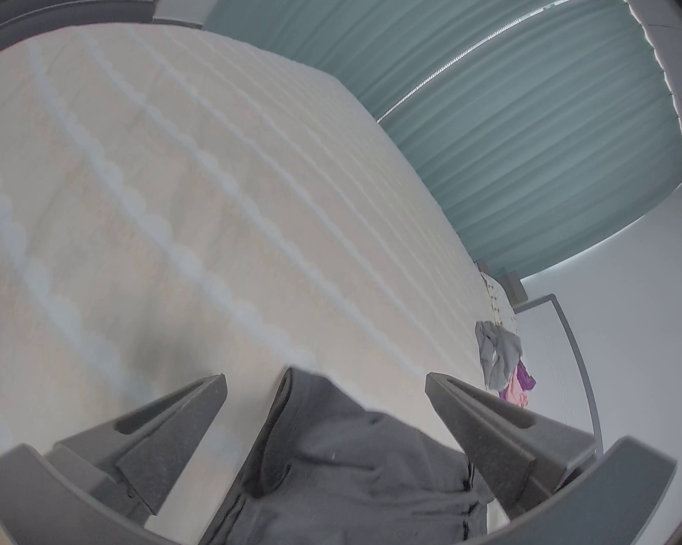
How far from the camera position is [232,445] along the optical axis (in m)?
0.099

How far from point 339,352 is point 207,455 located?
13.3cm

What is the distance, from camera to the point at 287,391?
13.9cm

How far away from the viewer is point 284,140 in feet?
0.875

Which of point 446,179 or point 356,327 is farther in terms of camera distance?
point 446,179

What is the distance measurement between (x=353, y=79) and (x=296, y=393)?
161.7cm

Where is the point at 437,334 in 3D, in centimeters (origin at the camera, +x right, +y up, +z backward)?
(17.7, -11.3, -37.6)

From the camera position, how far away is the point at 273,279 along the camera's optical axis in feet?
0.567

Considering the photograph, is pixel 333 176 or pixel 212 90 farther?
pixel 333 176

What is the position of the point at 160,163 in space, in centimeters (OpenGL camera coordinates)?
(-14.2, 8.7, -12.8)

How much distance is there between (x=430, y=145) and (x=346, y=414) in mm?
1563

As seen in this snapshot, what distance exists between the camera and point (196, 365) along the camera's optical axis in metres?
0.106

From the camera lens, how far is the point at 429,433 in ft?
0.794

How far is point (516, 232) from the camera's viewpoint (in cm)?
145.1

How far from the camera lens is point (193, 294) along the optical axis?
0.121 m

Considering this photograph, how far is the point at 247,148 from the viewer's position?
20.9 cm

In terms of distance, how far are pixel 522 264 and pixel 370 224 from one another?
2011 millimetres

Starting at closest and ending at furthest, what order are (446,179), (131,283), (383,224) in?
(131,283) → (383,224) → (446,179)

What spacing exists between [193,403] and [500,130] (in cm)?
175.2

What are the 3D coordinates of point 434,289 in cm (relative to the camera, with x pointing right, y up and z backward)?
(20.2, -3.7, -45.4)

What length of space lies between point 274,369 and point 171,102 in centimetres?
28.0

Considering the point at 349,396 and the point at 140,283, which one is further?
the point at 349,396

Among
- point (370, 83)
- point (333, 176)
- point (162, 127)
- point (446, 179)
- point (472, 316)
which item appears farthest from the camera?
point (446, 179)
